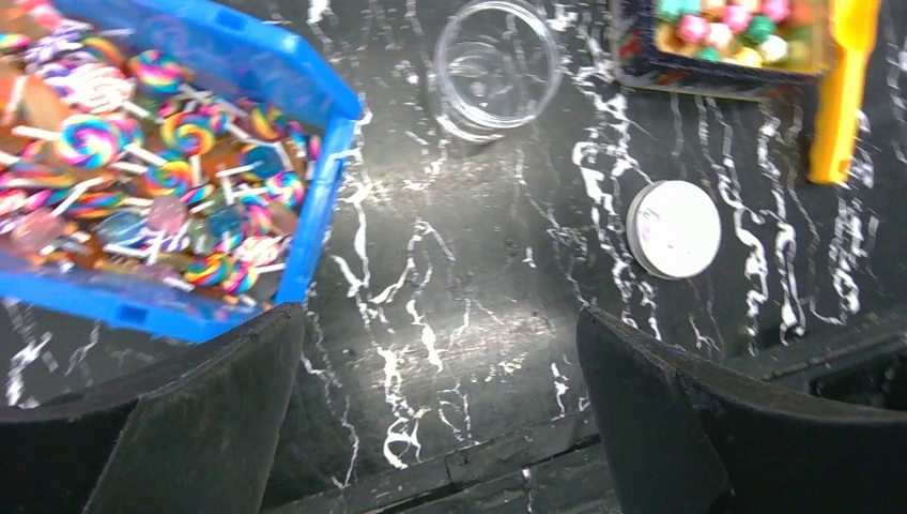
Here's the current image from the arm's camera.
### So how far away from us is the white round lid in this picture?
0.389m.

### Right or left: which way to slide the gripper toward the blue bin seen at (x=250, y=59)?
Left.

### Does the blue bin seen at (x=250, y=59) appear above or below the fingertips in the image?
Above.

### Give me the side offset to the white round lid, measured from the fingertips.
Right by 0.200m.

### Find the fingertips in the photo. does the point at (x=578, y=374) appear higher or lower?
Lower.

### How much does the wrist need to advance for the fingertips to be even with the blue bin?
0.145m.

